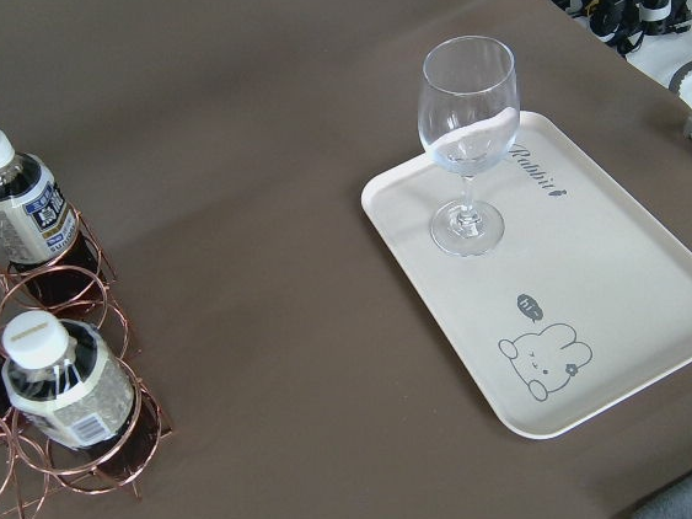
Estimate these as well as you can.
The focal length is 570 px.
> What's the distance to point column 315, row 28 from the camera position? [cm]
Roughly 78.8 cm.
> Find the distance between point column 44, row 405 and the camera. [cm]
About 35.2 cm.
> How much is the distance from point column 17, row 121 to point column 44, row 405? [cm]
I'd say 58.9 cm.
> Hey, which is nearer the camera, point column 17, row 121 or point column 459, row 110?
The closer one is point column 459, row 110.
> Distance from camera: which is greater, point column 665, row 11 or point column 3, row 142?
It's point column 665, row 11.
